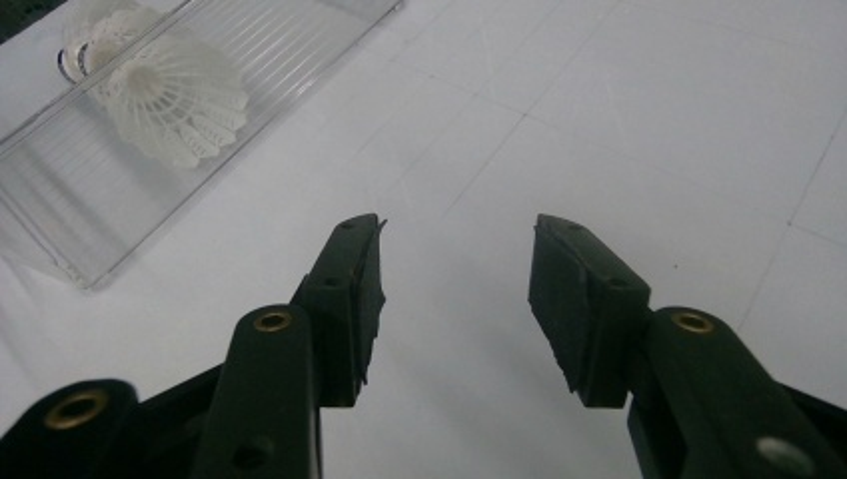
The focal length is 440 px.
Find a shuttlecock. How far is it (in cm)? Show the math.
Pixel: (170, 98)
Opposite edges: (126, 141), (229, 64)
Size in pixels = √((229 − 126)² + (141 − 64)²) = 129 px
Actual size ≈ 7.6 cm
Depth = focal length × actual size / size in pixels = 440 × 7.6 / 129 = 25.9 cm
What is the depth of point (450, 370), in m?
0.165
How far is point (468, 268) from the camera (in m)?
0.184
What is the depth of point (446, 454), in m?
0.152
